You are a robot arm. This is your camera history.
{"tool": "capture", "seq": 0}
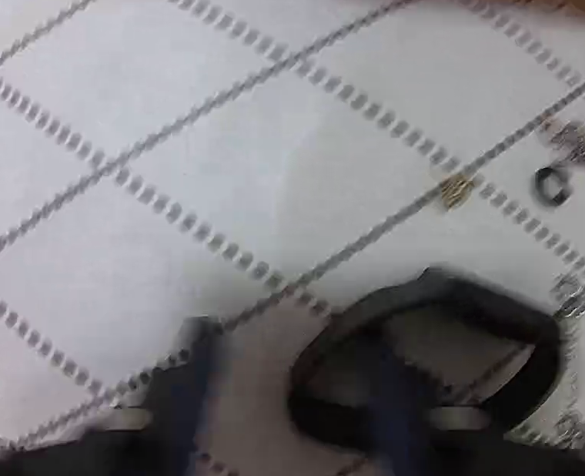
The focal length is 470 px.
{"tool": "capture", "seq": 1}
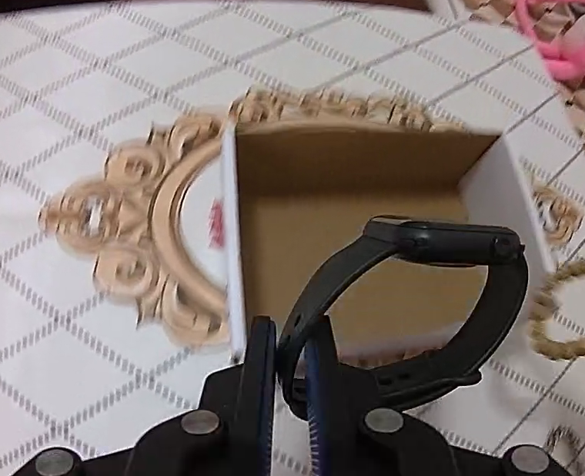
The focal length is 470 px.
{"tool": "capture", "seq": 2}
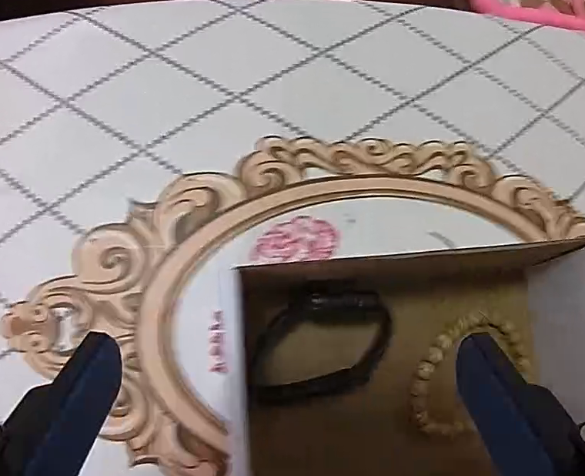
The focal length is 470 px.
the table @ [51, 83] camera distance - 0.258 m.
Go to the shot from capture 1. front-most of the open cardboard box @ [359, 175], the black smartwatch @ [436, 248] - The black smartwatch.
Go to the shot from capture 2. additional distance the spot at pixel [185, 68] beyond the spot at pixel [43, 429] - 0.195 m.
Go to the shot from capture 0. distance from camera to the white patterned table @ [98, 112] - 0.132 m.
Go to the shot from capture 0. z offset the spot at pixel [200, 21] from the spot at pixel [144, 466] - 0.059 m.
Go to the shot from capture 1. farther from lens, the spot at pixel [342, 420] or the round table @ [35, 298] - The round table @ [35, 298].
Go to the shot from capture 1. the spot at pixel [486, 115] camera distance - 0.377 m.
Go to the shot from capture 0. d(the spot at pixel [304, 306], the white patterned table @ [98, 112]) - 0.085 m.
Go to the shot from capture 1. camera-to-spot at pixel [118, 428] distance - 0.247 m.
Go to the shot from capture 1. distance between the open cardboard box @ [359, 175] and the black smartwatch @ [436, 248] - 0.200 m.
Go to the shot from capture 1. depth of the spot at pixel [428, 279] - 0.307 m.
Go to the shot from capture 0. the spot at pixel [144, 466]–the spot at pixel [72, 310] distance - 0.068 m.
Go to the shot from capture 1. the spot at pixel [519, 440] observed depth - 0.276 m.
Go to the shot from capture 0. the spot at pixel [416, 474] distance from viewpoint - 0.072 m.
